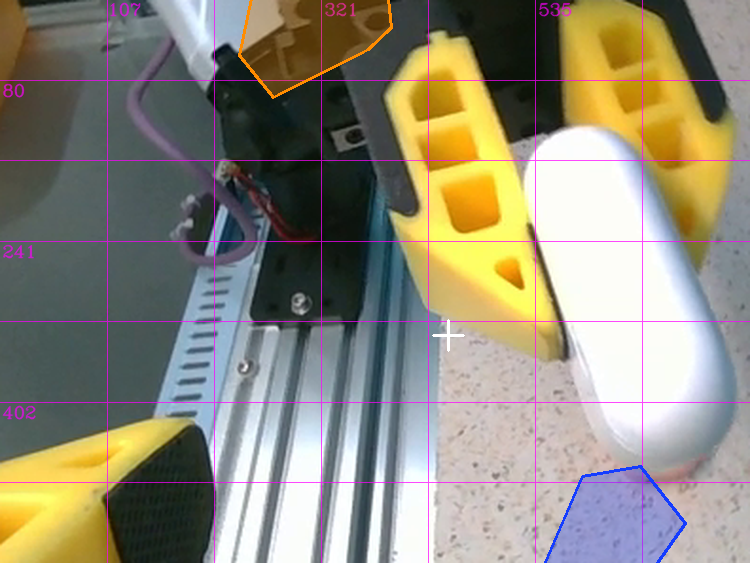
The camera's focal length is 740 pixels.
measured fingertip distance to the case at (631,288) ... 3.6 centimeters
